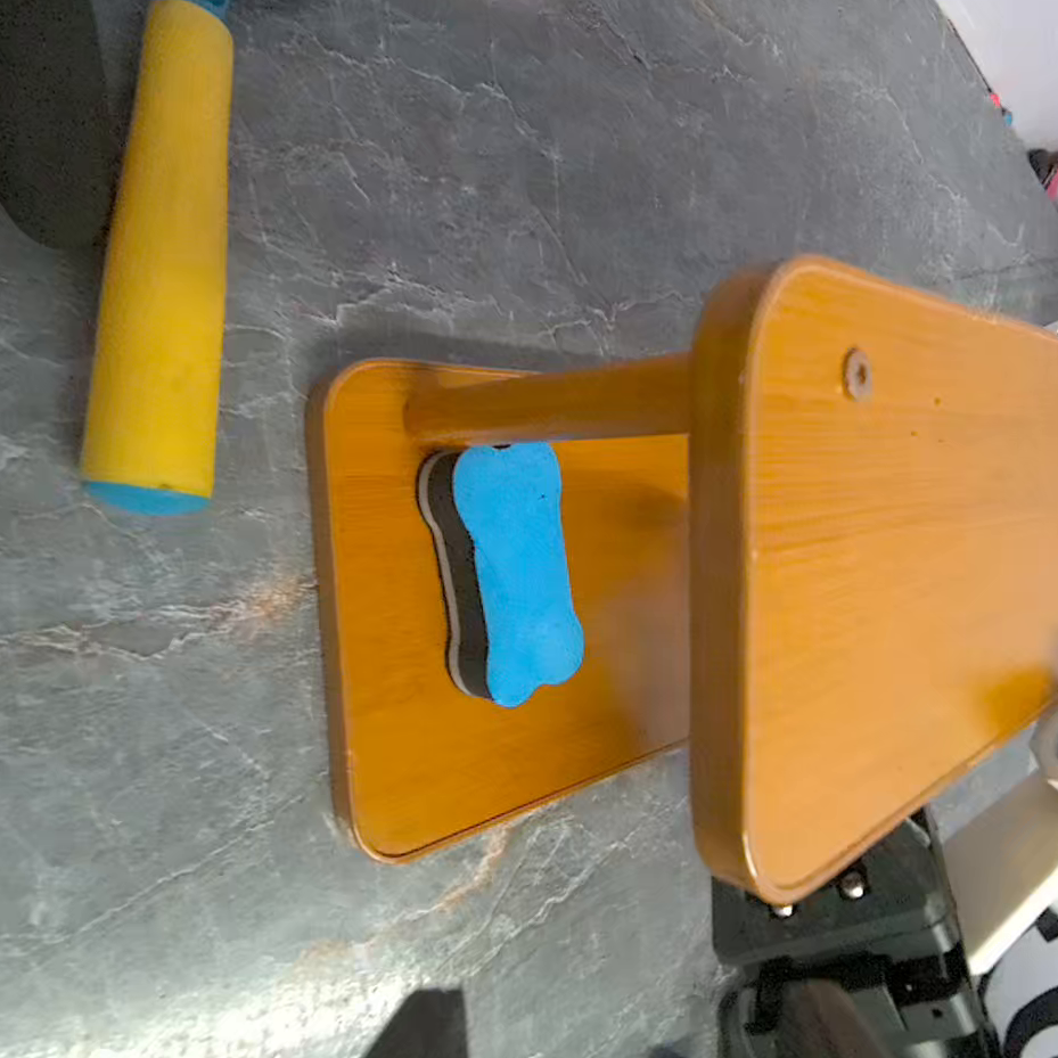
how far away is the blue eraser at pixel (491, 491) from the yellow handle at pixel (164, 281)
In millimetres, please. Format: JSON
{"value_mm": 88}
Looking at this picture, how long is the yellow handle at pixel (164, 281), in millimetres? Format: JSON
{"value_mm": 102}
